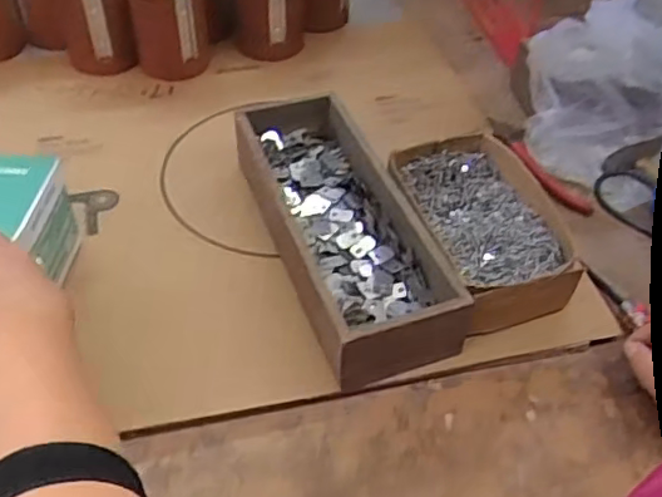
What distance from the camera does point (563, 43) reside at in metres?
0.657

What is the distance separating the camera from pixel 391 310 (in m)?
0.535

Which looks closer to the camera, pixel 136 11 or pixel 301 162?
pixel 301 162

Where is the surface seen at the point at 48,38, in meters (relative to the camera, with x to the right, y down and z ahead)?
(-0.310, -0.230, 0.775)

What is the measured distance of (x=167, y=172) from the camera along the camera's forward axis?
2.224 feet

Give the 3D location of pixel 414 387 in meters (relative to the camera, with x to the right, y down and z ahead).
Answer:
(0.063, 0.105, 0.538)

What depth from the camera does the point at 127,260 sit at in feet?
1.963

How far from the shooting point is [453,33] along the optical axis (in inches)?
36.20

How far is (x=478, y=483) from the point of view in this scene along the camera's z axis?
0.484 meters

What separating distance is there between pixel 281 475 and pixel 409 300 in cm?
15.8

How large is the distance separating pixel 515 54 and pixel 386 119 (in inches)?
7.02

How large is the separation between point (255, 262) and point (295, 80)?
0.916 ft

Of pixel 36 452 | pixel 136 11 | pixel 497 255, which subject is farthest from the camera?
pixel 136 11

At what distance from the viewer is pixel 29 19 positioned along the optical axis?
0.753 metres

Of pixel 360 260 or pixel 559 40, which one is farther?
pixel 559 40

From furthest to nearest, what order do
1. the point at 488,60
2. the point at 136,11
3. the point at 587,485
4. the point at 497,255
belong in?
the point at 488,60, the point at 136,11, the point at 497,255, the point at 587,485

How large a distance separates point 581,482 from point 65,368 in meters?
0.351

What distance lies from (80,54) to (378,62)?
334mm

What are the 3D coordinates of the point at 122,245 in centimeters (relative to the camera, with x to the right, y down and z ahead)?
(-18.0, -0.3, 61.1)

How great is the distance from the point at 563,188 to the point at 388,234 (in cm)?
21.6

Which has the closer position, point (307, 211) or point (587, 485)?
point (587, 485)

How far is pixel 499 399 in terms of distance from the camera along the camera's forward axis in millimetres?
535

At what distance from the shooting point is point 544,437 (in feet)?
1.672
